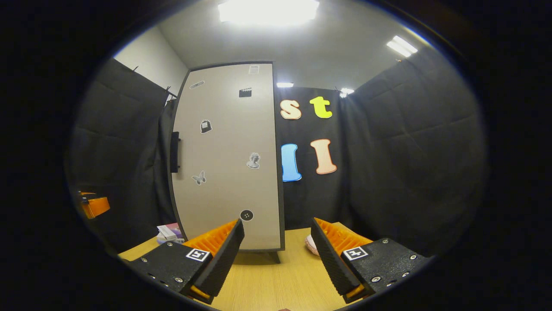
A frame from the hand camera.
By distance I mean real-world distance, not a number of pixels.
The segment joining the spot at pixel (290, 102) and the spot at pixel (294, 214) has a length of 104 centimeters.
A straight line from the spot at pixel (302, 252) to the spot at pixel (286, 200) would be 48 centimeters long.
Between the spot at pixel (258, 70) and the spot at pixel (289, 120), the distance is 66 centimeters.
